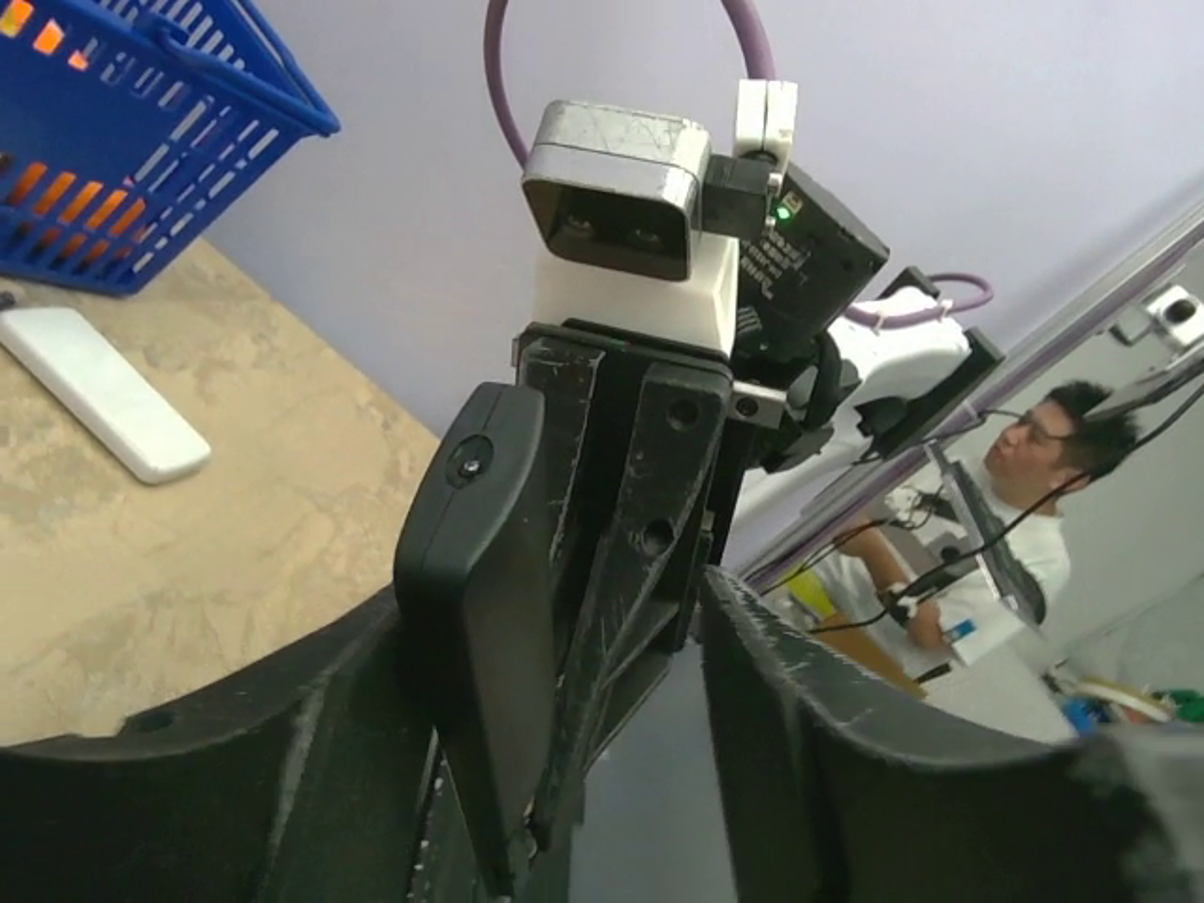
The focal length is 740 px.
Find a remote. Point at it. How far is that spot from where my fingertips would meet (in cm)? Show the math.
Where the fingertips would meet: pixel (573, 578), depth ≈ 14.8 cm
Remote: pixel (57, 343), depth ≈ 44.1 cm
Forward = object depth - fingertip depth = 44.1 - 14.8 = 29.3 cm
Right of the fingertips ≈ -33.0 cm
Down from the fingertips ≈ -9.4 cm
Distance = sqrt(forward^2 + right^2 + down^2) = sqrt(29.3^2 + (-33.0)^2 + (-9.4)^2) = 45.1 cm
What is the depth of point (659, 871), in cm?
55.6
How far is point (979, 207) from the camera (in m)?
0.708
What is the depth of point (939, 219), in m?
0.712
